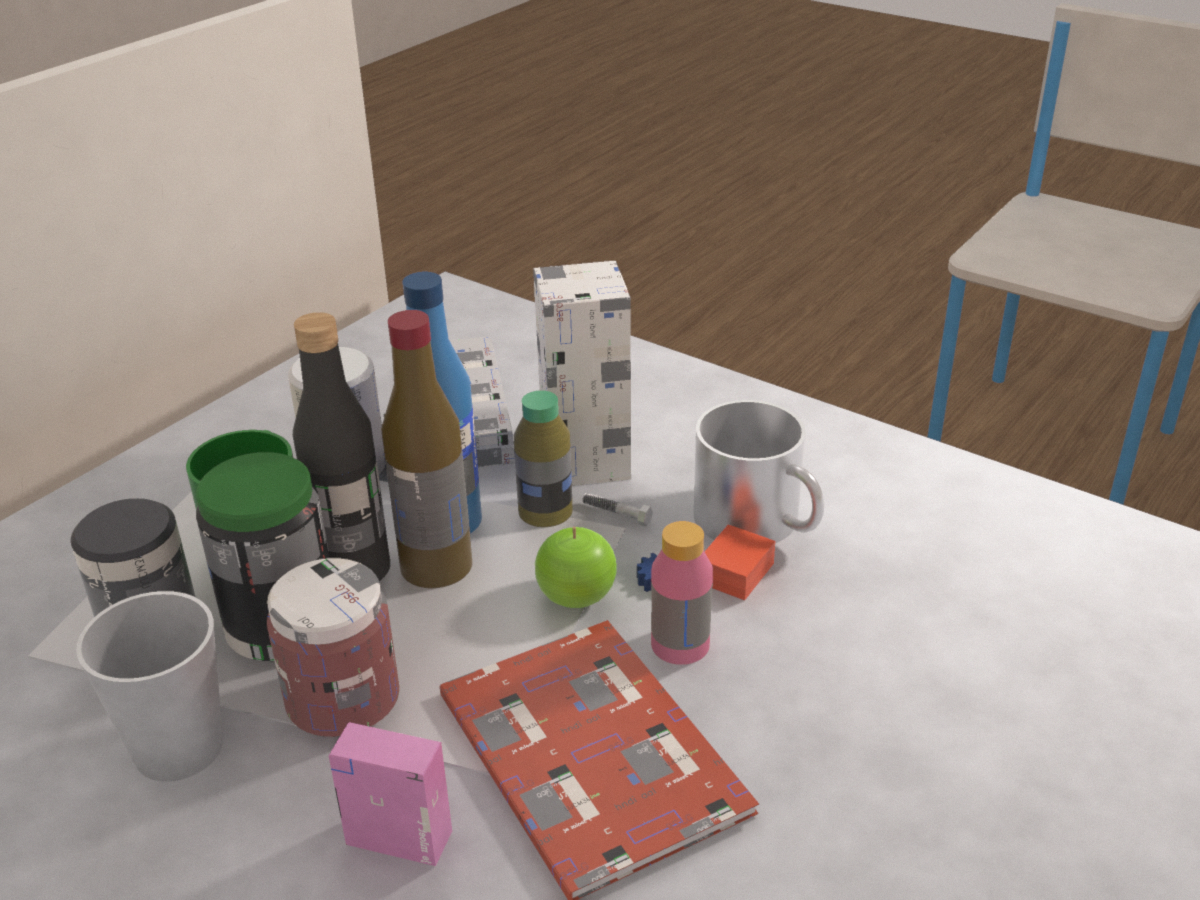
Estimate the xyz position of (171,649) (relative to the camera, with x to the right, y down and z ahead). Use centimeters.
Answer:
(-30.1, 14.0, 91.1)

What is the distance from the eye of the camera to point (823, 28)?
5.22 m

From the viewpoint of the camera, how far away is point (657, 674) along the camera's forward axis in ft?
3.18

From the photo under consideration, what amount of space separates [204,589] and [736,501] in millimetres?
440

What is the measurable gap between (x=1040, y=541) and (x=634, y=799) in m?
0.45

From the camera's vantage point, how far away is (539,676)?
0.95 m

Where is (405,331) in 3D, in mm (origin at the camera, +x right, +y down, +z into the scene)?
(-140, -85, 934)

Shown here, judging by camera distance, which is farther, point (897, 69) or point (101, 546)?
point (897, 69)

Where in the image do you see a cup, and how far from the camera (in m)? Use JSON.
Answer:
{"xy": [168, 702], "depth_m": 0.842}

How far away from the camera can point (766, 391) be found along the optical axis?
1.29 metres

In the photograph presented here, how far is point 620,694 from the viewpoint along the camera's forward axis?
0.94 metres

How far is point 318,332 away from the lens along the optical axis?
933 mm

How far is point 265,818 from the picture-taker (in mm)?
865

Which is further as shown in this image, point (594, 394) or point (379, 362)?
point (379, 362)

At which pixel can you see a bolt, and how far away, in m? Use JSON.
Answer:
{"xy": [620, 508], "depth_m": 1.120}

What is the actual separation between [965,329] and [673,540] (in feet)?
8.04

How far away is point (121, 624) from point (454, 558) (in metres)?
0.26

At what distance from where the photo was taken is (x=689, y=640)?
0.96m
